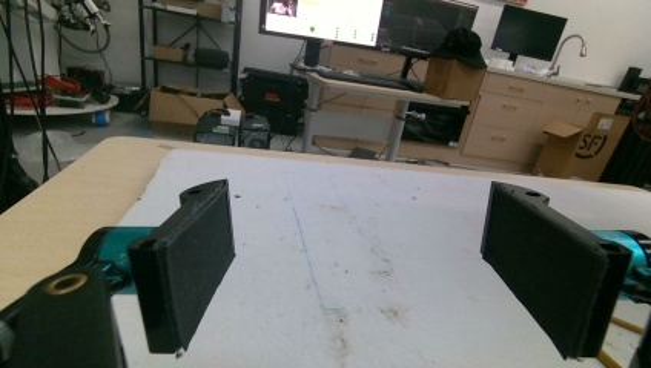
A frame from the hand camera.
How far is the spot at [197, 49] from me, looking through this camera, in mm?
2861
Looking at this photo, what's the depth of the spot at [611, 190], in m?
0.573
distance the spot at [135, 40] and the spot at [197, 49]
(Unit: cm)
52.4
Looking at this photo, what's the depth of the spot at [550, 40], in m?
3.043
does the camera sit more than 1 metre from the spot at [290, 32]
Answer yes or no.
yes
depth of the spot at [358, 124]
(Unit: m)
2.108
